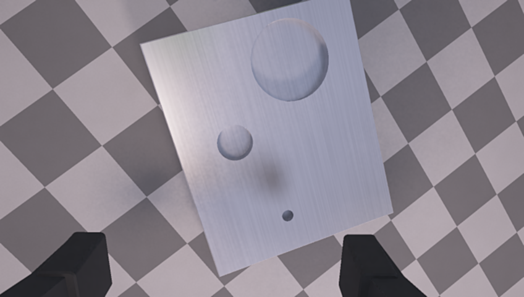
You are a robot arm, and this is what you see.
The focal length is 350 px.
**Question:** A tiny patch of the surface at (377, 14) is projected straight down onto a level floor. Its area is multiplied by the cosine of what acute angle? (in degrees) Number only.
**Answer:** 0

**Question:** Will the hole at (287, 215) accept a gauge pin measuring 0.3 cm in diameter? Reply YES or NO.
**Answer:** YES

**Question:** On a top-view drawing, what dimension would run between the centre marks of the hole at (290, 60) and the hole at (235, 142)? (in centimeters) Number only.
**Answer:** 4.7

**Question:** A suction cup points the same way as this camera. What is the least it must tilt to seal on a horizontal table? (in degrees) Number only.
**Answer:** 15

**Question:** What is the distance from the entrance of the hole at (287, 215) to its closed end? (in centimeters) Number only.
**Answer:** 0.5

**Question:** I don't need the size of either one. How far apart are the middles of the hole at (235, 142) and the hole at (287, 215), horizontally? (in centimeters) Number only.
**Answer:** 4.7

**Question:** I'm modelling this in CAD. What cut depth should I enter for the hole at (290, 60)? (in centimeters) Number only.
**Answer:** 0.5

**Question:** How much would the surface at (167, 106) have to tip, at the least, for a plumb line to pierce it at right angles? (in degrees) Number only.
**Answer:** 0

